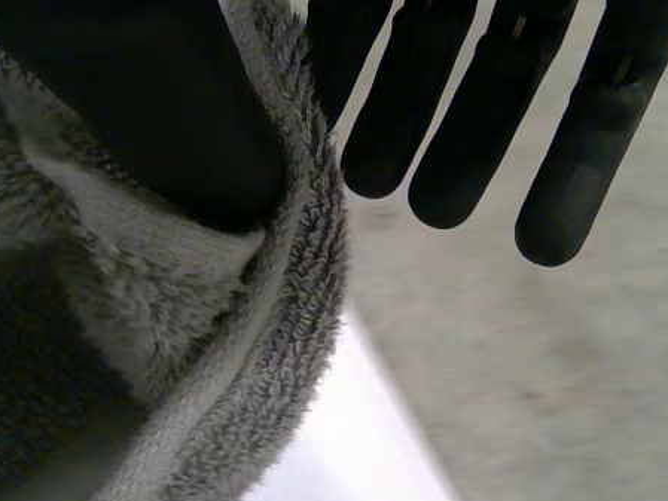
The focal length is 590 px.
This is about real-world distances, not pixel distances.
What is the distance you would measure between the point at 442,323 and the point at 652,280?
0.570ft

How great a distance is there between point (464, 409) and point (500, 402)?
34mm

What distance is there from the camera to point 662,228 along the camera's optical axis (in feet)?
1.426

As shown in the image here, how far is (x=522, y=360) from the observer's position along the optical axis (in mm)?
491

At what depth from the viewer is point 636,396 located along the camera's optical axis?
45.6cm

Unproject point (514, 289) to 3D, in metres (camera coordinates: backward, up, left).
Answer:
(-0.484, -0.032, -0.151)

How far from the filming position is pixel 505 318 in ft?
1.613

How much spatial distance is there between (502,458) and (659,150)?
11.42 inches

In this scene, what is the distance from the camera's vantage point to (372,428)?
0.474m

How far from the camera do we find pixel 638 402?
0.456m

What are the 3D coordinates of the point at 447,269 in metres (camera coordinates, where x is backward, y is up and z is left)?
(-0.506, -0.017, -0.098)

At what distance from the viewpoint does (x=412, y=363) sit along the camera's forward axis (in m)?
0.536

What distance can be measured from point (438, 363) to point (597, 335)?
13.8 centimetres

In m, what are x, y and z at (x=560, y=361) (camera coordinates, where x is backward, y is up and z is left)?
(-0.479, -0.093, -0.188)

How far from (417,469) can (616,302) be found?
22.1 centimetres

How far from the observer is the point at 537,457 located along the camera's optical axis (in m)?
0.497

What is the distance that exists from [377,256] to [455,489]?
0.747 feet

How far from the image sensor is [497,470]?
51.5 cm
